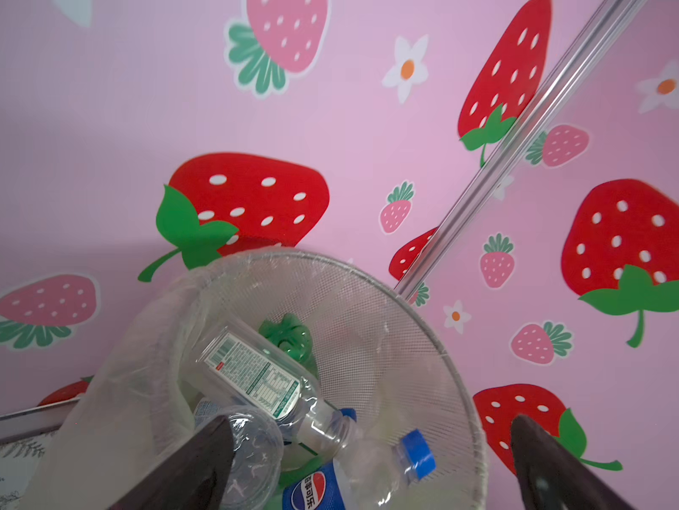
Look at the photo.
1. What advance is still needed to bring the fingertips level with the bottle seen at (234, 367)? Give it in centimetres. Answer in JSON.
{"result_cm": 10.8}
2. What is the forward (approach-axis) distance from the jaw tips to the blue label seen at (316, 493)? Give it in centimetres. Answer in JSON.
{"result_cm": 5.7}
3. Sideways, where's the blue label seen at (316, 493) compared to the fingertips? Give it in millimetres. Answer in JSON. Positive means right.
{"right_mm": -45}
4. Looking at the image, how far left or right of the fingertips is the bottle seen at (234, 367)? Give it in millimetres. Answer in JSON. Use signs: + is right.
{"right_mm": -114}
